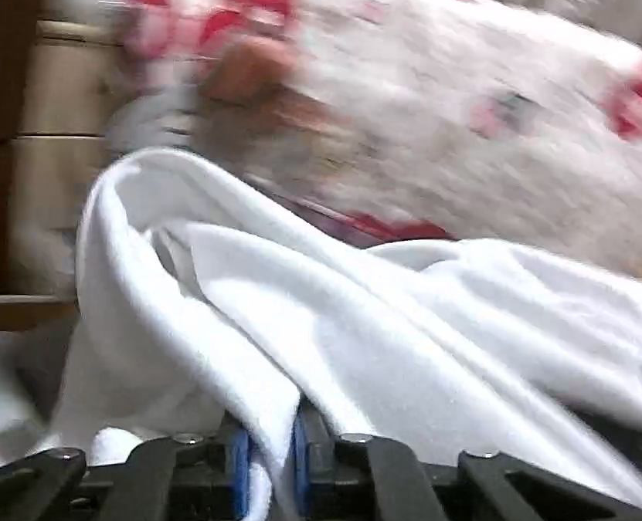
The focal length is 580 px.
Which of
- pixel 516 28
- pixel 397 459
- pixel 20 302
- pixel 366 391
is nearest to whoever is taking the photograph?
pixel 397 459

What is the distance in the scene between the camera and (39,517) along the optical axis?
6.8 centimetres

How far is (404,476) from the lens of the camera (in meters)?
0.09

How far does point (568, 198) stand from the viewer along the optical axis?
643 mm

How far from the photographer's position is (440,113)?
0.73 metres

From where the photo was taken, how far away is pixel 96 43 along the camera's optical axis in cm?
75.9

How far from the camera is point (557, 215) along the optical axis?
64.9 centimetres

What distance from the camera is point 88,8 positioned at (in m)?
0.73

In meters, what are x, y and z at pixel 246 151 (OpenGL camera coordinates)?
(-0.096, 0.142, -0.738)

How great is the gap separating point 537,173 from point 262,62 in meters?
0.36

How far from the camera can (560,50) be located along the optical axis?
67.2cm

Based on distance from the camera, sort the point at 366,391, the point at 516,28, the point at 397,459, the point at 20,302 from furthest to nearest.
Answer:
the point at 516,28, the point at 20,302, the point at 366,391, the point at 397,459

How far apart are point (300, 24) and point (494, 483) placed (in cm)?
85.6

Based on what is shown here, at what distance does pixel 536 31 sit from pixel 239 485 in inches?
29.68

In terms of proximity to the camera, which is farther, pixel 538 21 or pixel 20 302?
pixel 538 21

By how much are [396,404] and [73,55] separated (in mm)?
773

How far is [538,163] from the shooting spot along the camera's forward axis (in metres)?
0.66

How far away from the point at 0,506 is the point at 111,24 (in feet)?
2.79

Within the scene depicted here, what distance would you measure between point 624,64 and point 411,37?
0.969 ft

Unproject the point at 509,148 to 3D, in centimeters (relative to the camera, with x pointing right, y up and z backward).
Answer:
(23.4, 13.8, -68.1)

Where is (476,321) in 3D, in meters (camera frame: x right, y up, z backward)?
(0.049, -0.019, -0.176)

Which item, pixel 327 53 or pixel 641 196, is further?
pixel 327 53

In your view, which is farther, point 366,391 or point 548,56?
point 548,56
